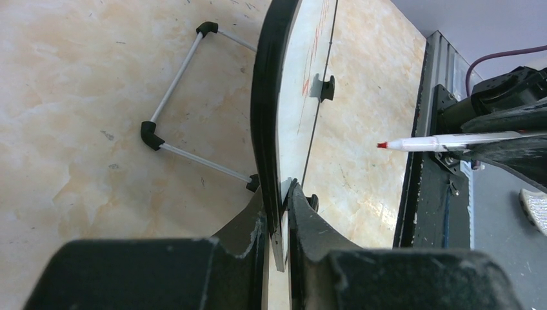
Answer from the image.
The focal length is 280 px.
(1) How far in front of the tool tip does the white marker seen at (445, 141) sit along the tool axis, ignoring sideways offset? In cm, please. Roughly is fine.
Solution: 3 cm.
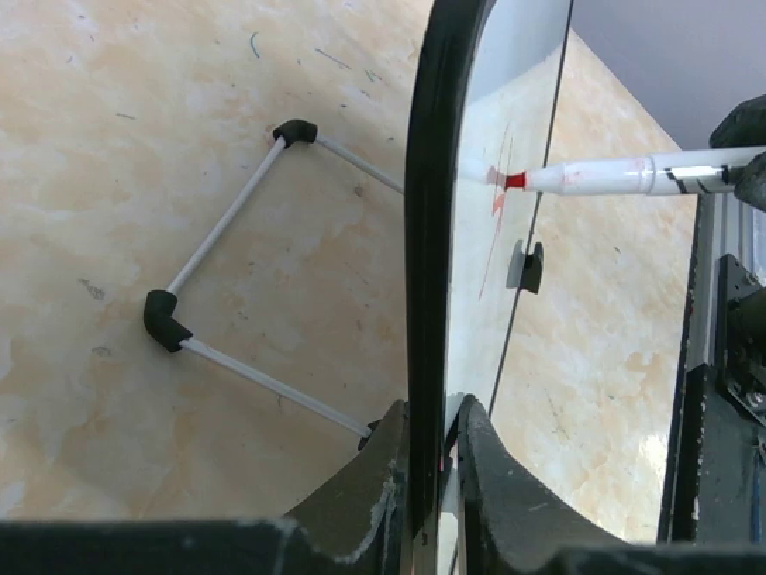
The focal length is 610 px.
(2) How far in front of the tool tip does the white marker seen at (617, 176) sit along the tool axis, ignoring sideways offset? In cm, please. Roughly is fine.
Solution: 4 cm.
